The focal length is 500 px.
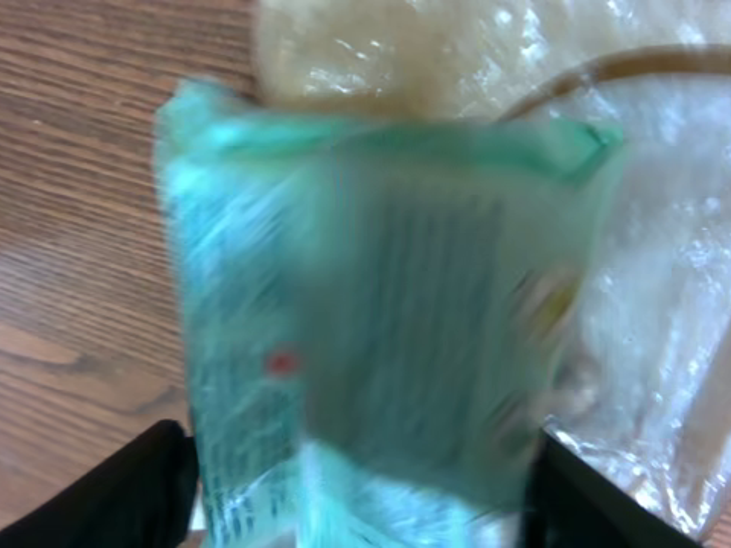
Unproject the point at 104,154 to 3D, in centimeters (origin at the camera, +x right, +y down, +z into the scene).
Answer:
(-8.0, -3.7, 14.7)

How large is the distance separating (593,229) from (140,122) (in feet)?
0.414

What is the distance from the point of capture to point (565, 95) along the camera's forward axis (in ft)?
0.375

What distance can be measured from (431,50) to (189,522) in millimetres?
114

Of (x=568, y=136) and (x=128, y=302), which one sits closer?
(x=568, y=136)

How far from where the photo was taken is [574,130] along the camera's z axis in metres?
0.116

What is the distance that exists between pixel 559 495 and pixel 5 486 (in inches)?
10.47

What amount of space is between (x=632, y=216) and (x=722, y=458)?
73 millimetres

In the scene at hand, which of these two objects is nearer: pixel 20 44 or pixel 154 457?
pixel 154 457

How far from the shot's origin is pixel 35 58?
0.140m

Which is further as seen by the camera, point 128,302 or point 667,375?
point 128,302

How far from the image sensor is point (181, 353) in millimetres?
169

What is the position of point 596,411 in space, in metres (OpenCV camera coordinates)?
(0.063, 0.038, 0.140)

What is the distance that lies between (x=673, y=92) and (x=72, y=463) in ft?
0.822

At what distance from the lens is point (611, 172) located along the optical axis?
4.65 inches

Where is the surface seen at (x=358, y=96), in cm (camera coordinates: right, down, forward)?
(-0.2, -4.4, 12.4)

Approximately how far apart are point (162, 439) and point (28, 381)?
0.157 meters

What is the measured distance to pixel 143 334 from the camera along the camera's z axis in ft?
0.558

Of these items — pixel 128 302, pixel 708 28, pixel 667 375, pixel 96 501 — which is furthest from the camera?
pixel 128 302

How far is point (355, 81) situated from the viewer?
0.403 feet

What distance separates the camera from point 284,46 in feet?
0.404

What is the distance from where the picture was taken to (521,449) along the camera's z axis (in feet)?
0.273

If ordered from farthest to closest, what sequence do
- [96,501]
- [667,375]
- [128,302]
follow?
1. [128,302]
2. [667,375]
3. [96,501]
